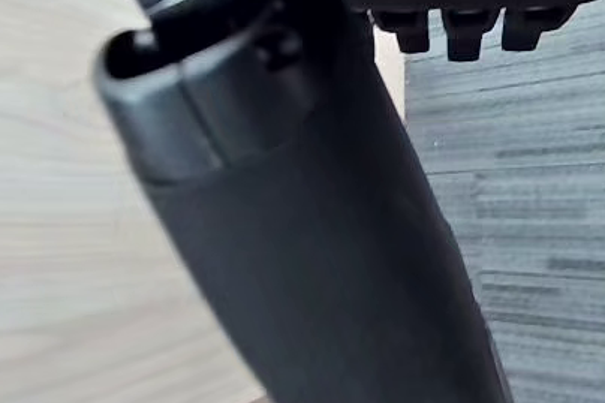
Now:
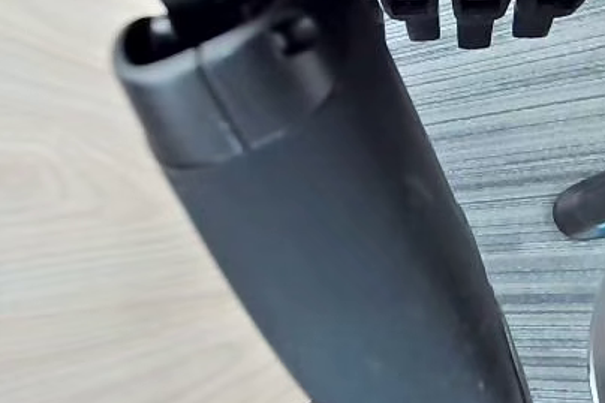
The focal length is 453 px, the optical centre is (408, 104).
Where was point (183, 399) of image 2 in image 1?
hidden
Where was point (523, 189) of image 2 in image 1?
[592, 155]
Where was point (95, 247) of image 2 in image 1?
hidden
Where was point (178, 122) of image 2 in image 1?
on the gripper
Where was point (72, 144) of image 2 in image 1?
hidden
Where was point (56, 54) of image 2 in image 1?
out of view
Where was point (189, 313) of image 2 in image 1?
hidden
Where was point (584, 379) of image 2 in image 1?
out of view
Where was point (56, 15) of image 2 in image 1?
out of view
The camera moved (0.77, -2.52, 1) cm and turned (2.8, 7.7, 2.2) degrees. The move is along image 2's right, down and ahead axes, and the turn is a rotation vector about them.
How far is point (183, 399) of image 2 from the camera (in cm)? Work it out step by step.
Match in image 1: hidden, so can't triangulate
Depth by eye ≈ 37.9 cm
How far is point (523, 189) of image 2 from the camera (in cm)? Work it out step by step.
Match in image 1: (592, 155)
Lens distortion: small
Corrected for the turn = (592, 155) rotated by (-2.8, -7.7, -2.2) degrees = (527, 169)
Parallax in y = 169 − 189 = -20 px
Pixels from centre = 169 − 104 = 65 px
Depth = (focal length × move down − pixels from centre × move ahead) / parallax = (453 × (-2.52) − 65 × 1) / (-20) = (-1141.56 − 65) / (-20) = -1206.56 / (-20) = 60.3 cm
